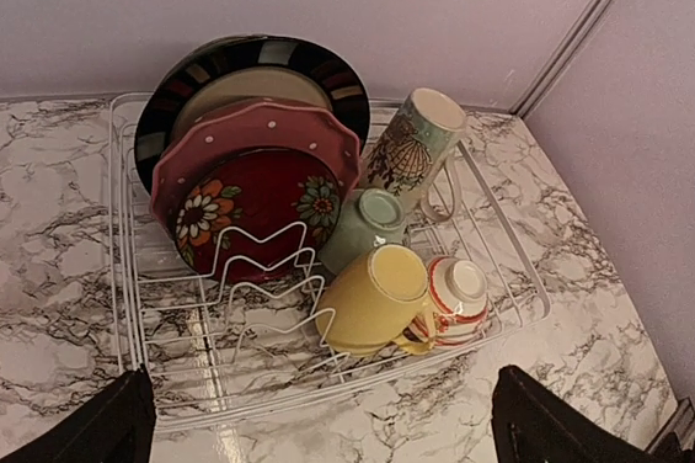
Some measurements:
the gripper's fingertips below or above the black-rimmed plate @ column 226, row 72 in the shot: Below
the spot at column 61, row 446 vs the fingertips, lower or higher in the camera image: Lower
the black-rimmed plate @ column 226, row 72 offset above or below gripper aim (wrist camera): Up: 3.3 cm
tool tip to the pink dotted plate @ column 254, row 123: 25.8 cm
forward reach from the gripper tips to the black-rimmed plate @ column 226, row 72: 26.6 cm
